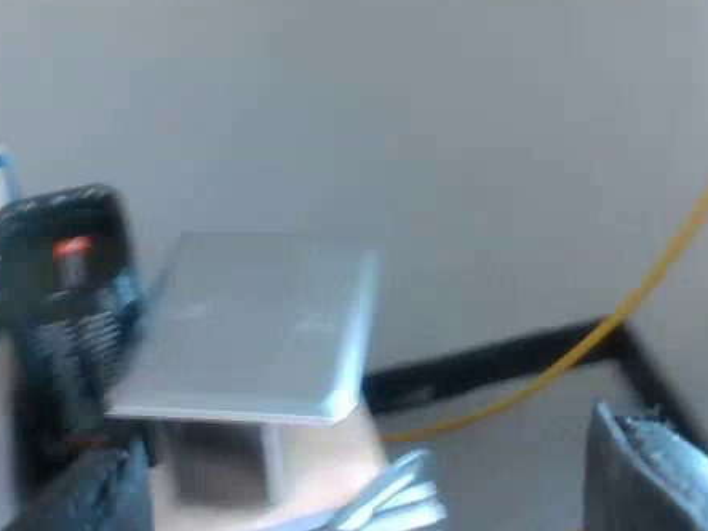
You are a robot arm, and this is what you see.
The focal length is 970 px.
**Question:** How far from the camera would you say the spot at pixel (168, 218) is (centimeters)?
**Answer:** 117.9 centimeters or so.

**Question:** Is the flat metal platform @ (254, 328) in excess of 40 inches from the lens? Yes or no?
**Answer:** No

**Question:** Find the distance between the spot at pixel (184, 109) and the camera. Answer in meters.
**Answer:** Somewhere near 1.109 meters.

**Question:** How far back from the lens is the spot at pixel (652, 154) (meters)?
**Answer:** Approximately 1.354 meters.

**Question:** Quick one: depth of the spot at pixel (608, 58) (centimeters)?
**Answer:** That's 122.2 centimeters.

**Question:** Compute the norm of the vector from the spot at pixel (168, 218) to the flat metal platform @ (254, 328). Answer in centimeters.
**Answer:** That's roughly 60.1 centimeters.

